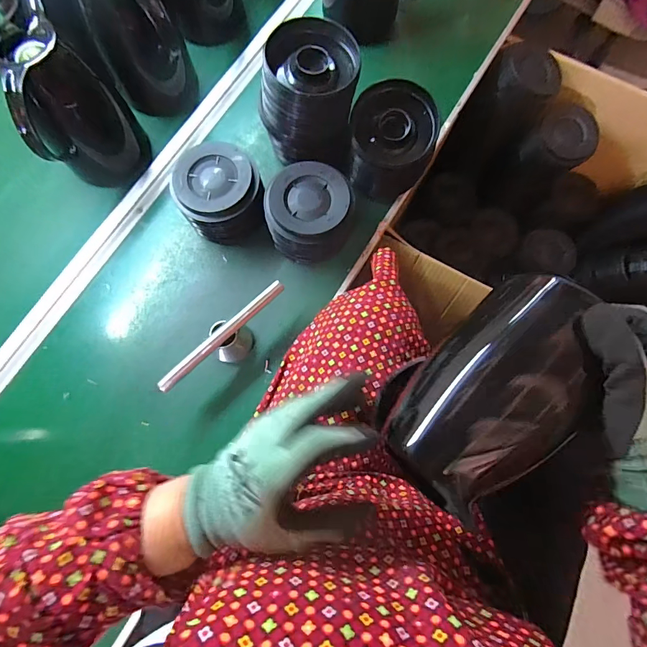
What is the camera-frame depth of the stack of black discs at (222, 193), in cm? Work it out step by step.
Opposite edges: (218, 141), (218, 244)
Actual size across the view ~ 15.1 cm
Size in pixels = 244 - 141 = 103 px
Focal length ~ 390 px
Distance = focal length * actual size / size in pixels = 390 * 15.1 / 103 = 57.2 cm
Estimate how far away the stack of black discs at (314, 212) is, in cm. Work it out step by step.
Opposite edges: (307, 161), (307, 263)
Actual size across the view ~ 14.9 cm
Size in pixels = 263 - 161 = 102 px
Distance = focal length * actual size / size in pixels = 390 * 14.9 / 102 = 57.0 cm
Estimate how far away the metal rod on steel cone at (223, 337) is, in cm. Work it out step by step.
Opposite edges: (160, 391), (280, 282)
Actual size across the view ~ 22.2 cm
Size in pixels = sqrt((280 - 160)**2 + (391 - 282)**2) = 162 px
Distance = focal length * actual size / size in pixels = 390 * 22.2 / 162 = 53.4 cm
